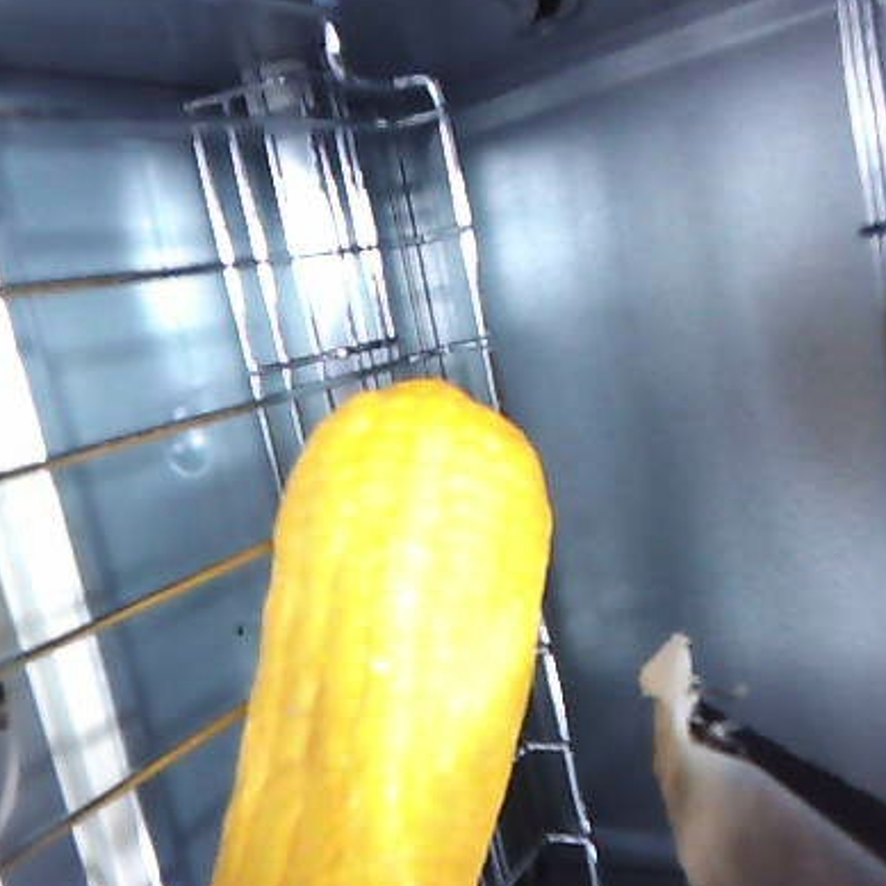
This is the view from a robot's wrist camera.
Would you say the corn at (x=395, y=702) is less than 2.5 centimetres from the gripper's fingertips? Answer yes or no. yes
